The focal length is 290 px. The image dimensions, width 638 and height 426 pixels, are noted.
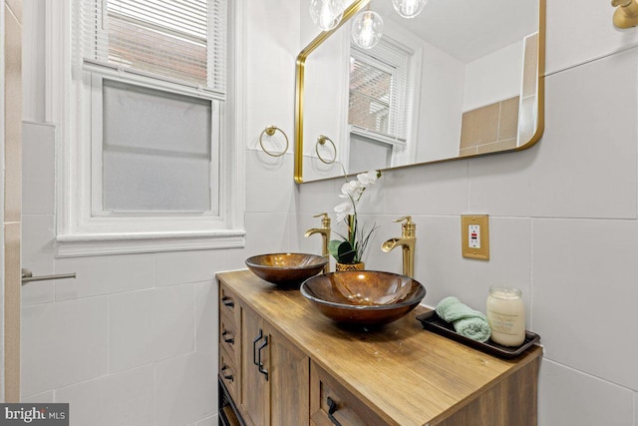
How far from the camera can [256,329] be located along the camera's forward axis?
96cm

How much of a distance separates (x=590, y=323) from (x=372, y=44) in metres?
1.14

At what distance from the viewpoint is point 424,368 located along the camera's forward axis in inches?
23.0

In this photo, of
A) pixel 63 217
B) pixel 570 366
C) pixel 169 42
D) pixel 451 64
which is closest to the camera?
pixel 570 366

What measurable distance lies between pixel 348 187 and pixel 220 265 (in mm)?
770

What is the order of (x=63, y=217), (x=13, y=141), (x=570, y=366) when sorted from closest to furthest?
(x=13, y=141) < (x=570, y=366) < (x=63, y=217)

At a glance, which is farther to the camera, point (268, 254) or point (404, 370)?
point (268, 254)

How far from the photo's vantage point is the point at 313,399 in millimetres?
658

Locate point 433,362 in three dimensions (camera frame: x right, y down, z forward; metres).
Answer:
(0.24, 0.32, 0.61)

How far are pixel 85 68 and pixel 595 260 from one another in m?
1.78

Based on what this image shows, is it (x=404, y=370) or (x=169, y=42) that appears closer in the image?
(x=404, y=370)

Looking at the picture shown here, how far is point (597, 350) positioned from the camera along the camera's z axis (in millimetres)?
597

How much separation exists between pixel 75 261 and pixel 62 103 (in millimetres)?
601

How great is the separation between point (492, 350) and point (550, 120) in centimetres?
54

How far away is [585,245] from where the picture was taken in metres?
0.61

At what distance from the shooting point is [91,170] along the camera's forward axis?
122 centimetres

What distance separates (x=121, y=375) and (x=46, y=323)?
1.16 feet

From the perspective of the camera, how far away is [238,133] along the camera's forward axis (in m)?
1.44

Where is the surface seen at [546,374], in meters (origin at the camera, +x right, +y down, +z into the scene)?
(0.53, 0.38, 0.67)

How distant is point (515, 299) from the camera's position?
66 centimetres

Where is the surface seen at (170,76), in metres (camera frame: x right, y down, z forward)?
(-0.70, -0.65, 1.36)

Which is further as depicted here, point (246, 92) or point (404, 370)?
point (246, 92)

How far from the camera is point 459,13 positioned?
2.86 feet
